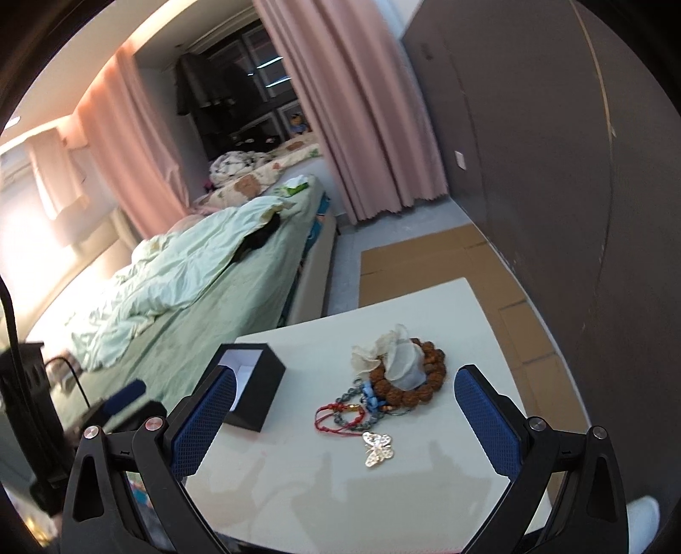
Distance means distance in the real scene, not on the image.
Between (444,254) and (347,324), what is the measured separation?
3.156 ft

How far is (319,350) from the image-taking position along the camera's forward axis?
1.299 feet

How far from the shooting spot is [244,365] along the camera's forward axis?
0.42 meters

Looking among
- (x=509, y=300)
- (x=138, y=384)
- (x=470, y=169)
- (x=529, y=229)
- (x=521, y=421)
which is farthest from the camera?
(x=470, y=169)

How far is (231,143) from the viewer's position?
6.711 ft

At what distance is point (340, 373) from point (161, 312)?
79.3 centimetres

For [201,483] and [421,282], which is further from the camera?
[421,282]

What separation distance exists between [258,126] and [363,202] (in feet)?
5.28

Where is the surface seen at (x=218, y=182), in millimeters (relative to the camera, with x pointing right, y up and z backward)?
(-1025, 906, -1831)

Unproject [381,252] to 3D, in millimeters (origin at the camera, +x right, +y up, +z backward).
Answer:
(206, 231, -1439)

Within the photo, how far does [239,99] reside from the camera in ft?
6.59

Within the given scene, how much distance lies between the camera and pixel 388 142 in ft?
4.56

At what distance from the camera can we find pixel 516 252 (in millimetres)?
836

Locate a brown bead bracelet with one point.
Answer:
[430,375]

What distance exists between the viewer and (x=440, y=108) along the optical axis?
3.563ft

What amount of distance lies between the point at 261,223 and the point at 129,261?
2.00 m

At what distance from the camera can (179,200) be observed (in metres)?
1.65

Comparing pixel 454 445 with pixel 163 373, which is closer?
pixel 454 445
